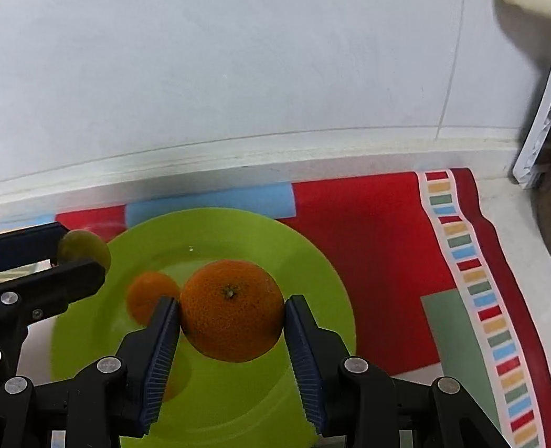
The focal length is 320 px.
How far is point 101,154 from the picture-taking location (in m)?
0.260

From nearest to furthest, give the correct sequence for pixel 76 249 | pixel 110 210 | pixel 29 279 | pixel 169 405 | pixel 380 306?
1. pixel 29 279
2. pixel 76 249
3. pixel 169 405
4. pixel 380 306
5. pixel 110 210

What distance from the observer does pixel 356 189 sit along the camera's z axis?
291 millimetres

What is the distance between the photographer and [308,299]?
0.222 m

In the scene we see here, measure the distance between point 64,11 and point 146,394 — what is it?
24.5cm

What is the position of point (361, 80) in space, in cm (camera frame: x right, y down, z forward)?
(7.4, -11.7, 24.3)

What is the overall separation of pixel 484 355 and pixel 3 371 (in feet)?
0.930

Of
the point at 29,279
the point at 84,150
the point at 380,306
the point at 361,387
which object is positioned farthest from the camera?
the point at 84,150

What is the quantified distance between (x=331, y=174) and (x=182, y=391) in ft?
0.718

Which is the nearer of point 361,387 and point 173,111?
point 361,387

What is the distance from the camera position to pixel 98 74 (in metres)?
0.203

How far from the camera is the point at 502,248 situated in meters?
0.261

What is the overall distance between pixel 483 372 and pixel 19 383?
270 mm

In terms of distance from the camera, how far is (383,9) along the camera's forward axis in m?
0.196

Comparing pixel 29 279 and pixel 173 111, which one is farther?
pixel 173 111

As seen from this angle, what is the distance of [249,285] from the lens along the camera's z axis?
113 mm

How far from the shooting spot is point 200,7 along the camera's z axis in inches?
7.17

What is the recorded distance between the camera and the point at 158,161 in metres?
0.272

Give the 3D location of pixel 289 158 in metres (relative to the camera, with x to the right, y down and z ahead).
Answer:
(0.013, -0.057, 0.279)

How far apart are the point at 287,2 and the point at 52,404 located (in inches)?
9.78

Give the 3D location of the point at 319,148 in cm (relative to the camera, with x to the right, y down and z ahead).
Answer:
(4.1, -6.7, 28.3)

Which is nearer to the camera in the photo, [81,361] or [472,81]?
[81,361]

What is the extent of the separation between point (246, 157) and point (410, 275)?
172 millimetres
